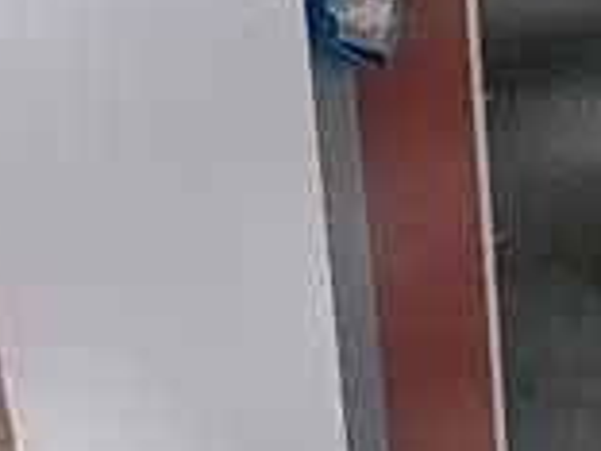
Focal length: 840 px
Operator: So how far is the spot at x=575, y=1 from the spot at x=329, y=364, in m? Digits only.
Robot: 4.12
Operator: Please compute the straight-line distance between the spot at x=483, y=364 and the spot at x=498, y=94. [m] Digits only.
Robot: 1.02
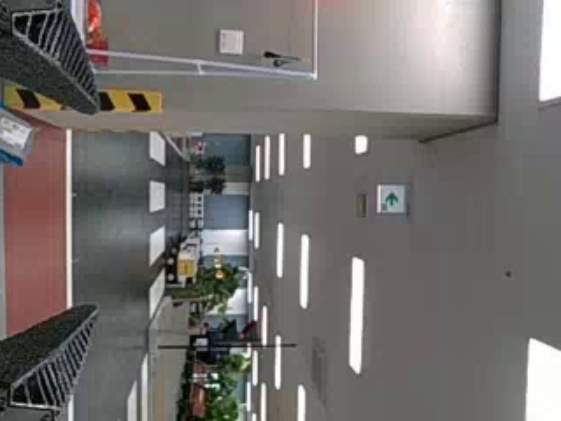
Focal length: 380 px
Operator: So how far is the spot at x=30, y=172 from the spot at x=46, y=258, in m? Digits only.
Robot: 0.62
Operator: Please compute the straight-line distance between the green-arrow sign seen at x=391, y=200 and the spot at x=35, y=283. [m] Digits only.
Robot: 2.68
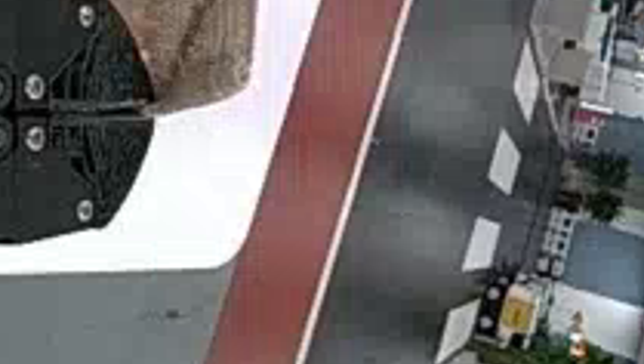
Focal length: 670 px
Operator: So how far is the spot at x=577, y=35 from the spot at x=460, y=229, in m? Digits only.
Robot: 2.55
Operator: Please compute the straight-line distance between the spot at x=315, y=350 and the spot at x=408, y=294. [m] Digits only.
Robot: 1.58
